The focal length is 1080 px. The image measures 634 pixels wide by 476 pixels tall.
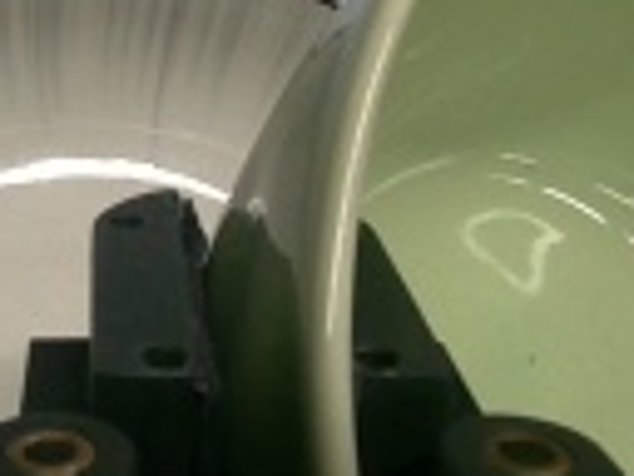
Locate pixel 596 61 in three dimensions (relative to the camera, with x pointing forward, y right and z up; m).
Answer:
(0.132, 0.031, 0.020)

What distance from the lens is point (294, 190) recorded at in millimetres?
77

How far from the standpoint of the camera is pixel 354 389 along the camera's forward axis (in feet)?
0.251

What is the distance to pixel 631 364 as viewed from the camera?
0.151 m

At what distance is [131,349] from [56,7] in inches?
4.37

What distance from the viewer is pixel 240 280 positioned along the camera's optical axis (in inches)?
3.32

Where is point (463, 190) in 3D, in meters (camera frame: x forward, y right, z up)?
(0.148, 0.018, 0.006)

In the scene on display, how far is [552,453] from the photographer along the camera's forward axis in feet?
0.242

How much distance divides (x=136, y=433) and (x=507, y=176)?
0.086 meters

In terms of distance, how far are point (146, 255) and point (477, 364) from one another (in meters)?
0.071

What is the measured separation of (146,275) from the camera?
0.089m

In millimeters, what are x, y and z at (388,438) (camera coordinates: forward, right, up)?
(78, 5, -14)

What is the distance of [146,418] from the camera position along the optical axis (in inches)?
2.98

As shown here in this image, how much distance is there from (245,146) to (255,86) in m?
0.011

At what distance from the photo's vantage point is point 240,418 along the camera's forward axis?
0.080m

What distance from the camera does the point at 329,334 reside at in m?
0.070

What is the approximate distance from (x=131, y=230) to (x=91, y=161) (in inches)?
3.59

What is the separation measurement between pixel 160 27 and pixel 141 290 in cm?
10.6
